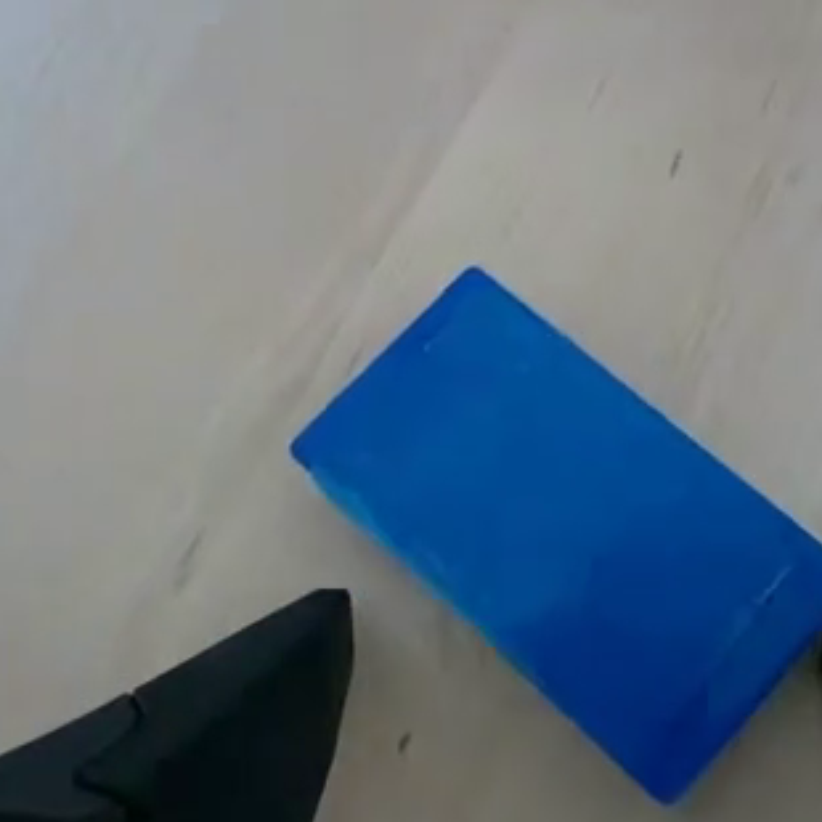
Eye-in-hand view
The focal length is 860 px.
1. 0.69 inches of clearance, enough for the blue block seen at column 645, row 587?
No.
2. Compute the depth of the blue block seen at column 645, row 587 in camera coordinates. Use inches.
Approximately 3.7 inches.
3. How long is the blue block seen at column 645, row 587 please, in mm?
Approximately 58 millimeters.
